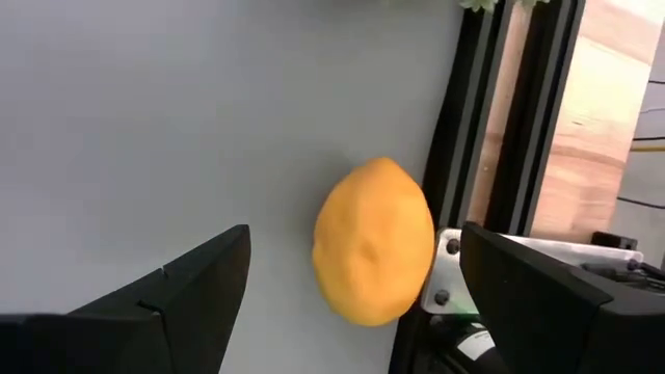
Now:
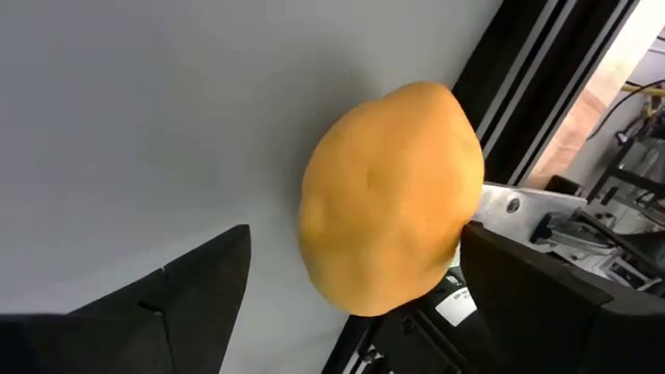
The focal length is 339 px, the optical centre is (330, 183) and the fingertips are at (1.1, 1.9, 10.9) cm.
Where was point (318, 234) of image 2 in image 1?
[319, 261]
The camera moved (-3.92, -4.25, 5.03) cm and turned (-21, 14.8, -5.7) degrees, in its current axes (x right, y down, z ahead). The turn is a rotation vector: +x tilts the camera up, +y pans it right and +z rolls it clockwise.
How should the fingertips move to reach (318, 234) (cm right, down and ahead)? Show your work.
Match in image 1: (319, 261)
Lens distortion: small
Corrected for the turn = (319, 261) rotated by (21, -14.8, 5.7) degrees = (227, 129)
Shift in y = 129 − 234 = -105 px
Pixels from centre = 129 − 183 = -54 px
Depth = (focal length × move down − pixels from centre × move ahead) ÷ shift = (339 × (-4.25) − (-54) × 5.03) ÷ (-105) = (-1440.75 − (-271.62)) ÷ (-105) = -1169.13 ÷ (-105) = 11.1 cm
Right of the camera = (x − centre x) × depth ÷ focal length = (318 − 330) × 11.1 ÷ 339 = -0.4 cm
Down from the camera = (y − centre y) × depth ÷ focal length = (234 − 183) × 11.1 ÷ 339 = 1.7 cm
Offset = (right, down, depth) − fingertips = (-0.4, 1.7, 11.1) − (1.1, 1.9, 10.9) = (-1.5, -0.2, 0.2) cm
Between the fingers? yes
